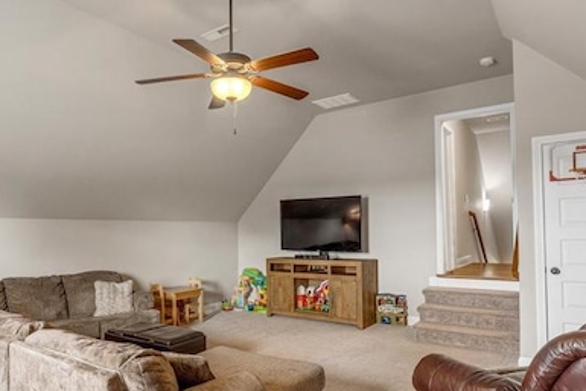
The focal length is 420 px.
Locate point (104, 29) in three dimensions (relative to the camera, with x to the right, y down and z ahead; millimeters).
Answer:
(-1639, -1421, 3613)

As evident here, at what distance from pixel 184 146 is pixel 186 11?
2110 millimetres

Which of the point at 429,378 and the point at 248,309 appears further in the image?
the point at 248,309

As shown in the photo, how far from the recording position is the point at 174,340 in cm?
316

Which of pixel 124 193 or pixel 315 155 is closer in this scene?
pixel 124 193

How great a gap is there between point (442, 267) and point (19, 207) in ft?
17.2

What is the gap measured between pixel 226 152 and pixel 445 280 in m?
3.37

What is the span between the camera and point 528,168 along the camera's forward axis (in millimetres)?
4170

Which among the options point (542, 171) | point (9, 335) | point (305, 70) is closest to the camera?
point (9, 335)

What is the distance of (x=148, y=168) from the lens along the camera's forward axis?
17.3 ft

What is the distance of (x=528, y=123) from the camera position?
4.16 m

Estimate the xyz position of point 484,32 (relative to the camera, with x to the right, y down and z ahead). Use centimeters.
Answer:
(175, -149, 422)

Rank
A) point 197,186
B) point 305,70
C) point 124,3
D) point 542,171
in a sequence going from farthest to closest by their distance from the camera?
point 197,186
point 305,70
point 542,171
point 124,3

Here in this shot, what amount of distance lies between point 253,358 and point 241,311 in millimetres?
4125

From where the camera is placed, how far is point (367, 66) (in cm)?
494

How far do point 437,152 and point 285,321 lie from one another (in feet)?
10.2

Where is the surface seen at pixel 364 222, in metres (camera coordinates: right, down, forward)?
(1.02, 0.42, 6.31)

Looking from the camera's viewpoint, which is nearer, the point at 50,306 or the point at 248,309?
the point at 50,306

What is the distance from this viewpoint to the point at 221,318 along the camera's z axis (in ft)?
20.4

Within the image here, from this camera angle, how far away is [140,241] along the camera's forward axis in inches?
236

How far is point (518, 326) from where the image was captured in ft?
15.5

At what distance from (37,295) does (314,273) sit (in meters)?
3.61

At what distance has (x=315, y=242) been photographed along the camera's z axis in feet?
20.8
